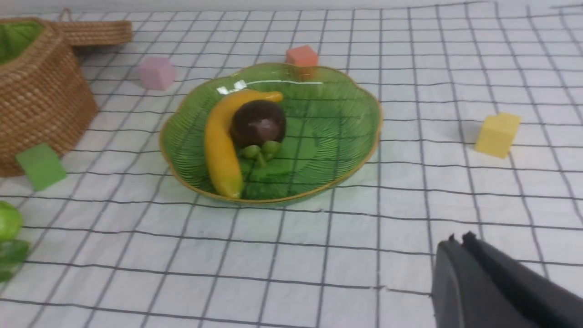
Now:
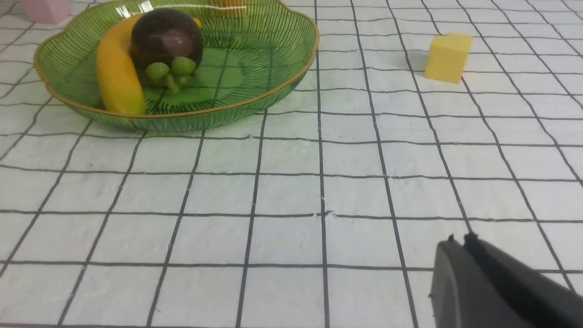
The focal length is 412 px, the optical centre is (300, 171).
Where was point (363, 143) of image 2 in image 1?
[414, 219]
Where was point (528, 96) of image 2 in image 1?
[567, 174]
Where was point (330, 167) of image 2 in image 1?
[386, 242]
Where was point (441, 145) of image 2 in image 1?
[482, 224]
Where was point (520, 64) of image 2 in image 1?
[566, 137]
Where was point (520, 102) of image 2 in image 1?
[559, 180]
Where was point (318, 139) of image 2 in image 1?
[376, 214]
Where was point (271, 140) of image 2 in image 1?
[338, 214]
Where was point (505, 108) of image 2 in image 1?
[546, 187]
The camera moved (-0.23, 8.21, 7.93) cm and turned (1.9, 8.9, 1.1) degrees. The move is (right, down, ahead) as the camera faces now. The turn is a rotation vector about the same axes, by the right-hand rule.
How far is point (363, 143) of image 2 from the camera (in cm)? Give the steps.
Same point in image 1: (414, 219)
Lens distortion: small
Corrected for the turn = (414, 219) rotated by (-1.9, -8.9, -1.1) degrees = (349, 230)
Shift in y = 230 − 143 = 87 px
Pixels from centre = 230 − 171 = 59 px
Depth = (focal length × move down − pixels from centre × move ahead) ÷ shift = (412 × 8.21 − 59 × 7.93) ÷ 87 = (3382.52 − 467.87) ÷ 87 = 2914.65 ÷ 87 = 33.5 cm
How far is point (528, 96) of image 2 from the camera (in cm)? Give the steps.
Same point in image 1: (567, 174)
Lens distortion: small
Corrected for the turn = (567, 174) rotated by (-1.9, -8.9, -1.1) degrees = (484, 183)
Shift in y = 183 − 96 = 87 px
Pixels from centre = 183 − 171 = 12 px
Depth = (focal length × move down − pixels from centre × move ahead) ÷ shift = (412 × 8.21 − 12 × 7.93) ÷ 87 = (3382.52 − 95.16) ÷ 87 = 3287.36 ÷ 87 = 37.8 cm
